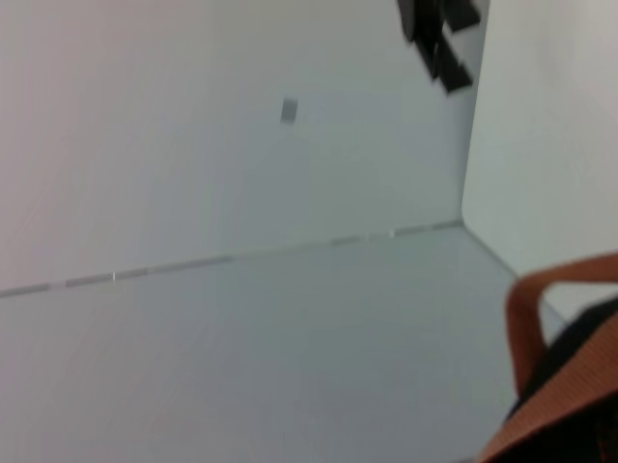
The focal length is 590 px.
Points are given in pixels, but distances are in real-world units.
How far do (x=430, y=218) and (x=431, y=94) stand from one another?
0.630 ft

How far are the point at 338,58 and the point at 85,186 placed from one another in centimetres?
38.0

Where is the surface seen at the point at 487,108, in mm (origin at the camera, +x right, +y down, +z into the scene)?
(257, -176, 824)

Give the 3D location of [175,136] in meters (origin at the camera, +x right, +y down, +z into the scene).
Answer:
(-0.170, -0.132, 0.789)

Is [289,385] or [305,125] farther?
[305,125]

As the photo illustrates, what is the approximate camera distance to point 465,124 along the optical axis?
2.888 ft

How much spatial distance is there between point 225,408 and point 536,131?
491 millimetres

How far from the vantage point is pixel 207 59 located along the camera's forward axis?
767mm

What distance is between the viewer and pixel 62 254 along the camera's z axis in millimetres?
801

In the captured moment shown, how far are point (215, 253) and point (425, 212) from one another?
329 mm

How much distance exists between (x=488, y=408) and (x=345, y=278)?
27.0 centimetres

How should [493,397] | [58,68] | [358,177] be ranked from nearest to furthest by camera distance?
[493,397]
[58,68]
[358,177]

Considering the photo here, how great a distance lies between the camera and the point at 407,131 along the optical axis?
2.834ft

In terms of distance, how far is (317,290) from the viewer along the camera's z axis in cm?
79.1

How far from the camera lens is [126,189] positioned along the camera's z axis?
31.33 inches

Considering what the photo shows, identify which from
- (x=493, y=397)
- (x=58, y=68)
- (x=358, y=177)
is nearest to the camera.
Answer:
(x=493, y=397)

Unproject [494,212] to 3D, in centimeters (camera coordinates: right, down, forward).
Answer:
(27.3, -3.1, 84.1)

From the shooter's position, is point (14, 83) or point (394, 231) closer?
point (14, 83)

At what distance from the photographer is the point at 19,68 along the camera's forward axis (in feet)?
2.37

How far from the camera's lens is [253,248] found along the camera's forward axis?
0.86 m

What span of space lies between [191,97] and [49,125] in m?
0.18

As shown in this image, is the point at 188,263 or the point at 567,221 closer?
the point at 567,221

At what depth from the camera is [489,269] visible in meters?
0.82
